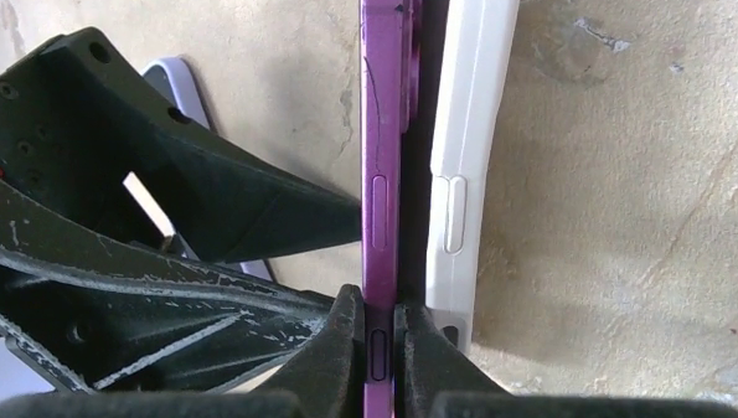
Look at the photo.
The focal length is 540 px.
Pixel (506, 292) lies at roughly 0.175 meters from the camera.
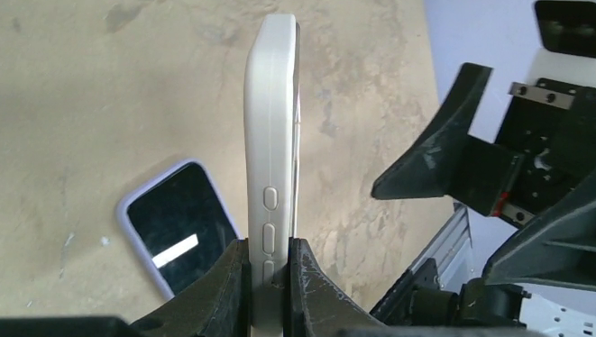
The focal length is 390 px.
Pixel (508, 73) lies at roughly 0.657 meters from the camera.
